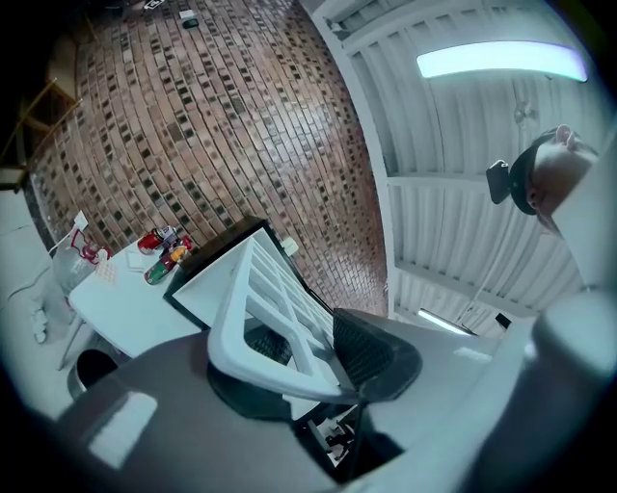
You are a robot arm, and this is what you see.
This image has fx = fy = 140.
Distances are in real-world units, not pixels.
Operator: how far the spot at <230, 155> from the spot at <324, 255>
Use a full sentence.
Robot: The distance separating the spot at <230, 155> and the spot at <324, 255> is roughly 96 centimeters.
Operator: What's the distance from my viewpoint to the spot at <397, 175>? Use a full sentence.
Robot: From the viewpoint of this photo, the spot at <397, 175> is 141 centimeters away.
Operator: Compute the depth of the spot at <400, 156> in camera coordinates. Use a full sentence.
Robot: Looking through the camera, the spot at <400, 156> is about 134 centimeters away.
Operator: Who's closer to the camera, the spot at <437, 270> or the spot at <324, 255>? Use a full sentence.
Robot: The spot at <437, 270> and the spot at <324, 255> differ in depth, and the closer of them is the spot at <324, 255>.
